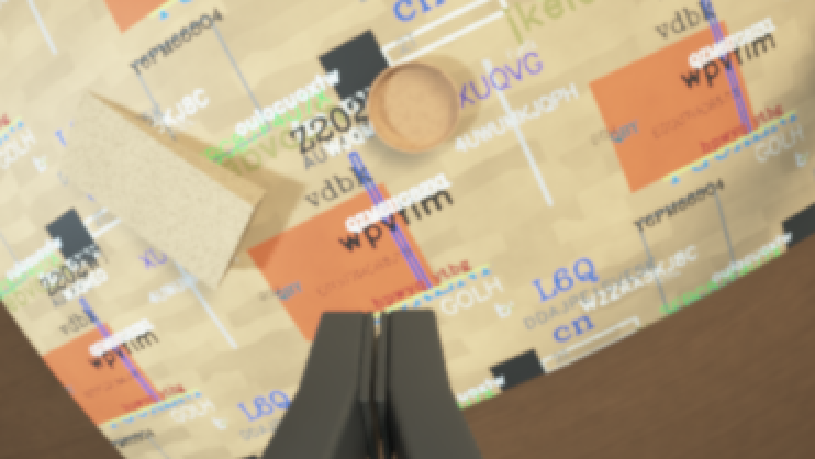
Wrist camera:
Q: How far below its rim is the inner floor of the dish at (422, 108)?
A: 1.1 cm
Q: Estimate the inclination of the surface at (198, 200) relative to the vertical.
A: 78 deg
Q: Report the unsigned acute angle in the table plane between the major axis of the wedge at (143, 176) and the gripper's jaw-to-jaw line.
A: 32 deg
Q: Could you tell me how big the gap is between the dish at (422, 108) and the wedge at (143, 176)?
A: 9.5 cm
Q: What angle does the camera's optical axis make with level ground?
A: 68 deg
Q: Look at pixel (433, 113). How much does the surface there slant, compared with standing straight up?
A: 89 deg
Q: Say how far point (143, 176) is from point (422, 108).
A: 21.1 cm
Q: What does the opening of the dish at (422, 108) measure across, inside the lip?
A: 6.0 cm
